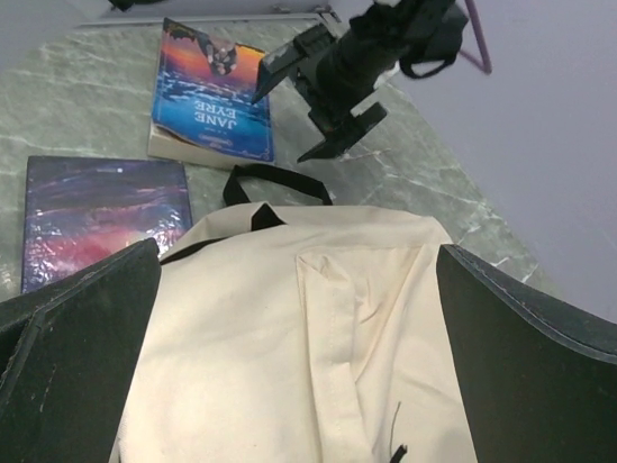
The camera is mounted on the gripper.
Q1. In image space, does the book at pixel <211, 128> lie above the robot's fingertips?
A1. Yes.

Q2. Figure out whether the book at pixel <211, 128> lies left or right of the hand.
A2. Left.

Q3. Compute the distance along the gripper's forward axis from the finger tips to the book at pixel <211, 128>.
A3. 14 inches.

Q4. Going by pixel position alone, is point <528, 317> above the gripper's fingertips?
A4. No.

